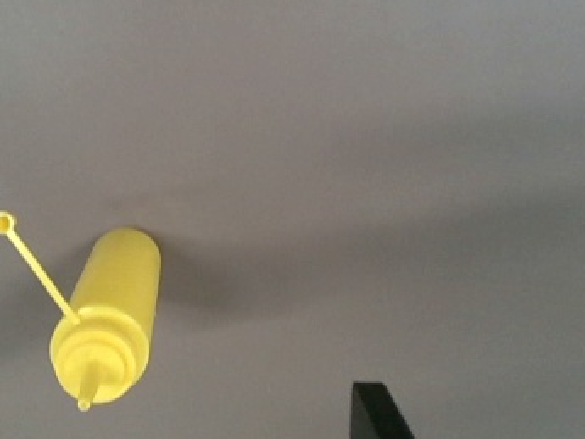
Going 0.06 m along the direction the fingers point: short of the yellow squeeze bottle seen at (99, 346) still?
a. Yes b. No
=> a. Yes
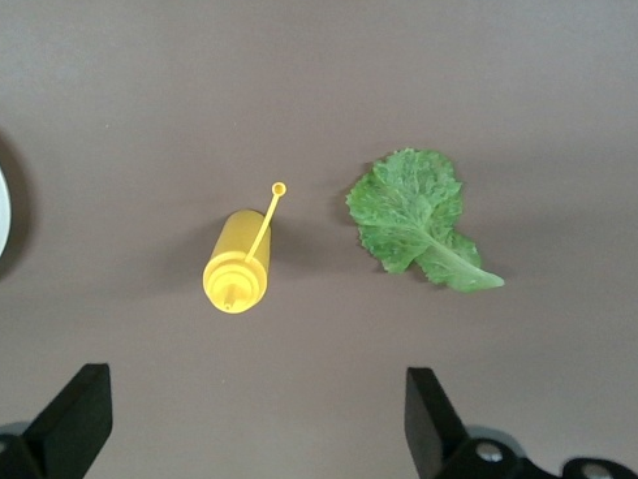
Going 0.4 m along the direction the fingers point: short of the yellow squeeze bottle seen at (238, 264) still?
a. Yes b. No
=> b. No
